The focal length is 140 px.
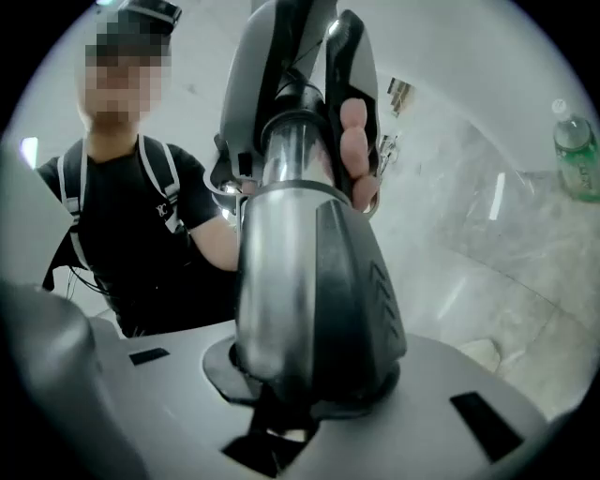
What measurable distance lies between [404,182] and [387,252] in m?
0.646

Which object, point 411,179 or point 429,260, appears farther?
point 411,179

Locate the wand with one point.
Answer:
[291, 281]

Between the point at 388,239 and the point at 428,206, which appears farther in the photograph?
the point at 388,239

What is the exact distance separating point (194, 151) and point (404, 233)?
3407 mm

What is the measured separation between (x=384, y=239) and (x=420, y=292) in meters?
0.618

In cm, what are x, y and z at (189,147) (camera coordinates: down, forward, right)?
(-181.0, 197.7, -216.7)

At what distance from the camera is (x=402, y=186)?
101.5 cm

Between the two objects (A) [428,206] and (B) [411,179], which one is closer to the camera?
(A) [428,206]

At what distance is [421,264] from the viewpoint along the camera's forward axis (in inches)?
21.01

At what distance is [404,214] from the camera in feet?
2.816

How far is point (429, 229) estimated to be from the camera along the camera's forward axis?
55.8 cm

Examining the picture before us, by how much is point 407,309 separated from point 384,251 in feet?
1.719

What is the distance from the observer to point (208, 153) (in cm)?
217.0

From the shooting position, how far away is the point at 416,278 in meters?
0.527

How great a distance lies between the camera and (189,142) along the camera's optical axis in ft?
6.443

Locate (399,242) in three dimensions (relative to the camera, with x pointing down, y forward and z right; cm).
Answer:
(-0.3, 79.6, 60.1)

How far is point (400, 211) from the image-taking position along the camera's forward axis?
0.923 m
